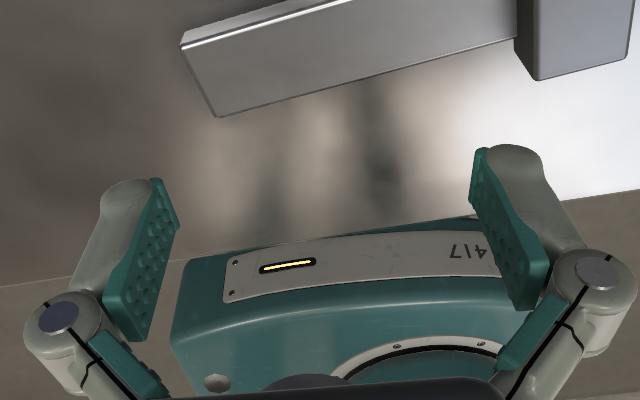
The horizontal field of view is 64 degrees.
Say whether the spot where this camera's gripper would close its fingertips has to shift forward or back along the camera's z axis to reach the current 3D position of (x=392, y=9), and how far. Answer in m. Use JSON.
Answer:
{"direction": "forward", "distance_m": 0.037}

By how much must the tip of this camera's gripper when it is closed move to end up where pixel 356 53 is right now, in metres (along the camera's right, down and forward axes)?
(0.012, -0.044, 0.046)

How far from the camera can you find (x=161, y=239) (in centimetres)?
11.1

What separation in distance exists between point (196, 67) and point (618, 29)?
12.9 cm

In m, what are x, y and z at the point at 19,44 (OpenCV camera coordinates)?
(-0.102, -0.053, 0.172)

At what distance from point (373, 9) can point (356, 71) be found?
21 mm

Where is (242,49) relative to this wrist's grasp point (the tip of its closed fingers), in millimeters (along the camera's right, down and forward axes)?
(-25, -45, 44)

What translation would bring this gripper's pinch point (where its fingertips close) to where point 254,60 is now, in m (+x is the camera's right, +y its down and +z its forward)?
(-0.021, -0.042, 0.047)

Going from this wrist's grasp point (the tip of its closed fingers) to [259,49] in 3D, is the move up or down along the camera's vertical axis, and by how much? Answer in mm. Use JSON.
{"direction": "up", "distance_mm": 45}

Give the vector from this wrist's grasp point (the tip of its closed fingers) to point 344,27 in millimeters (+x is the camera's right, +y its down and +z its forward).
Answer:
(8, -51, 40)

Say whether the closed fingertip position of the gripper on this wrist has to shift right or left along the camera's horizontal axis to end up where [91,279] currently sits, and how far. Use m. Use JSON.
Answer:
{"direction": "left", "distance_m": 0.042}

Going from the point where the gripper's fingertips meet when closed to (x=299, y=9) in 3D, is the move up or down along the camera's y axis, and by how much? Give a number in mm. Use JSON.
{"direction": "up", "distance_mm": 55}

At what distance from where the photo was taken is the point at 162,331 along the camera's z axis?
1.825 metres

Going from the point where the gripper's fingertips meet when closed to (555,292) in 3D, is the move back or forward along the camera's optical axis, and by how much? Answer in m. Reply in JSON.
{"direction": "back", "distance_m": 0.033}

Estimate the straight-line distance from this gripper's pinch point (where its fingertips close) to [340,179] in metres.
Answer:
0.100

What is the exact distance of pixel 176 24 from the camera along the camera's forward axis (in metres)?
0.170

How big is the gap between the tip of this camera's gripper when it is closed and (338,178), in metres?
0.099

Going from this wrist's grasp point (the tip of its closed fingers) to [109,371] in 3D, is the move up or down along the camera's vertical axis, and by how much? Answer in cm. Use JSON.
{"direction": "down", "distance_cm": 3.1}

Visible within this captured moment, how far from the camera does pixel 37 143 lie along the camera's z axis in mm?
201

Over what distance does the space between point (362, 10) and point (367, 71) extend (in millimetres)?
21
